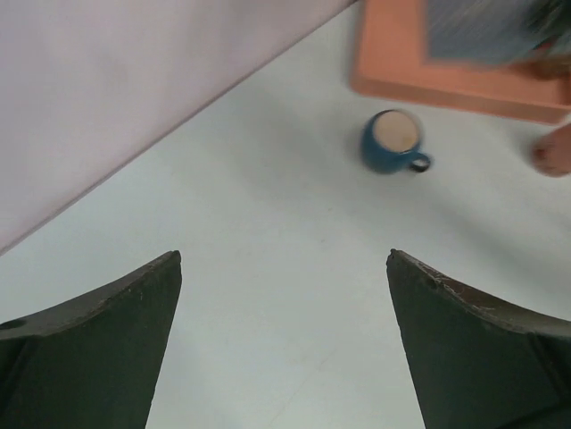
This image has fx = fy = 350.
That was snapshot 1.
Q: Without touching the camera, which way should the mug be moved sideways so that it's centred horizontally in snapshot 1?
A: left
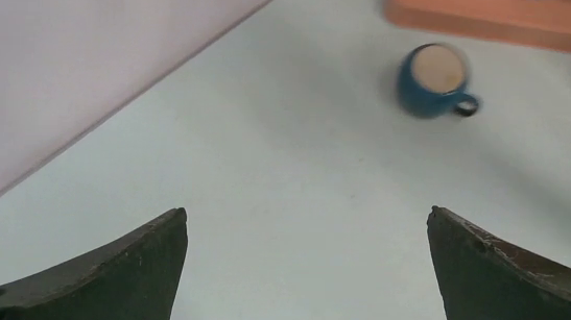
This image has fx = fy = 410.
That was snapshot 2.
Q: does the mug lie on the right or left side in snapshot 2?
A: right
